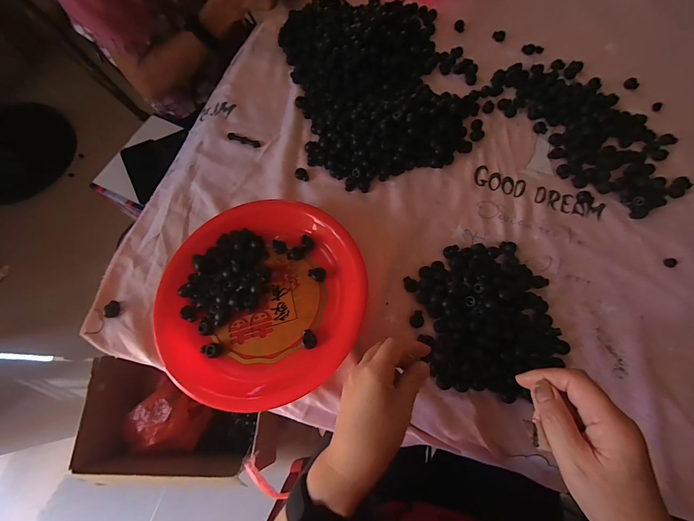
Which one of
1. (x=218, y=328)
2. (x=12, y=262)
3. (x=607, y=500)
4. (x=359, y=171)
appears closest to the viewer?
(x=607, y=500)

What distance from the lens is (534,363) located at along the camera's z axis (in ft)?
1.219

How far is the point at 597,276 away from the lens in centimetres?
42.3

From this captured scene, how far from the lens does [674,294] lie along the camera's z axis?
0.413 metres

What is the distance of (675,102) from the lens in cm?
50.9

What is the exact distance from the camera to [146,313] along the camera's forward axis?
0.400 metres

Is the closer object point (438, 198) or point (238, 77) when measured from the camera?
point (438, 198)

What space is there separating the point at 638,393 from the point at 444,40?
24.89 inches

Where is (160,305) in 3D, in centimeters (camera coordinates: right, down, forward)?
(-23.2, 5.6, 38.2)

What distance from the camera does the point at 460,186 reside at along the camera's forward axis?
1.552ft

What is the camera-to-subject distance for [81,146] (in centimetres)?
103.7

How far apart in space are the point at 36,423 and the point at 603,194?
1858 millimetres

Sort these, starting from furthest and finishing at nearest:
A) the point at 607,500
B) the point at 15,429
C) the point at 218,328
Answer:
the point at 15,429, the point at 218,328, the point at 607,500

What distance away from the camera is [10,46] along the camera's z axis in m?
1.040

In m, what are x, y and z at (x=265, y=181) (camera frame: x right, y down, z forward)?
(-0.126, -0.122, 0.473)

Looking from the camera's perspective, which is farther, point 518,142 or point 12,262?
point 12,262

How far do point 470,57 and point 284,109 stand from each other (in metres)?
0.353

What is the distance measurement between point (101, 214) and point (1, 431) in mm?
806

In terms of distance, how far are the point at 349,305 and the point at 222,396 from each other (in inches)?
6.76

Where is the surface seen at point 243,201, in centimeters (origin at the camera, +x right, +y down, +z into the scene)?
(-15.6, -8.9, 46.4)

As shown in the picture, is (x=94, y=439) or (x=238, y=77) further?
(x=94, y=439)

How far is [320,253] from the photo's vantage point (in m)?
0.411

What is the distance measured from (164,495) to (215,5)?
1.058 m
